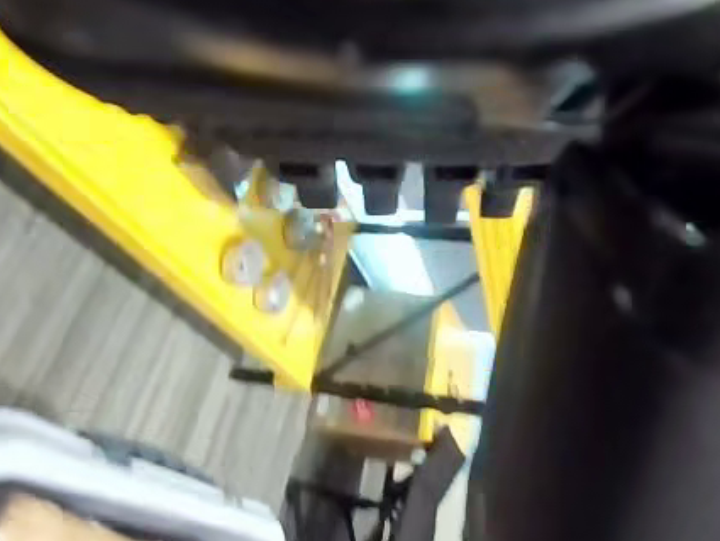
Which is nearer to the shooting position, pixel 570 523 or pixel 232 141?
pixel 570 523

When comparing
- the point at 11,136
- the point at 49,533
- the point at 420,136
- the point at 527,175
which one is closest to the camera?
the point at 420,136

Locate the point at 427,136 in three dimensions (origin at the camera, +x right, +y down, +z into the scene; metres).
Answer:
(0.009, -0.018, 0.069)

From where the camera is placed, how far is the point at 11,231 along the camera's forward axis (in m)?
0.861

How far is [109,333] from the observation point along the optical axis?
1.053m

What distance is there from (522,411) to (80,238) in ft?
3.450

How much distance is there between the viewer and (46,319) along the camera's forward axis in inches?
36.54

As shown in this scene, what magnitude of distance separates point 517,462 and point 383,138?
45mm

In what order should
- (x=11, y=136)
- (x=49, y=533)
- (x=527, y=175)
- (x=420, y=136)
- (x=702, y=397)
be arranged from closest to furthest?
(x=702, y=397)
(x=420, y=136)
(x=527, y=175)
(x=49, y=533)
(x=11, y=136)

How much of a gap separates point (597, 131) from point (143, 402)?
123.6 centimetres

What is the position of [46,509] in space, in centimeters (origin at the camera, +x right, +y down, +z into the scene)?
(-15.7, 12.0, 28.1)

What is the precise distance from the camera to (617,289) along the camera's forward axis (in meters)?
0.048

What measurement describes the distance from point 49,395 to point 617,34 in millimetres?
1084

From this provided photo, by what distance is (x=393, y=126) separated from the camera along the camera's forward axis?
6.4cm

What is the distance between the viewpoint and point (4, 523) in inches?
10.21

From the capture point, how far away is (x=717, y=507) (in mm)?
46

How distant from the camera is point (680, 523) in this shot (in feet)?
0.156

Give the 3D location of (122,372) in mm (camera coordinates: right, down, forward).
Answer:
(-471, 204, 1096)

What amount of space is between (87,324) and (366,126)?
1.071 m

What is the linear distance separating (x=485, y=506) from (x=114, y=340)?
1.121 metres

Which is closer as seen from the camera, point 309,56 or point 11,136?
point 309,56

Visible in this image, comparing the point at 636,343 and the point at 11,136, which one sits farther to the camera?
the point at 11,136

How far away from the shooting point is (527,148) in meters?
0.071
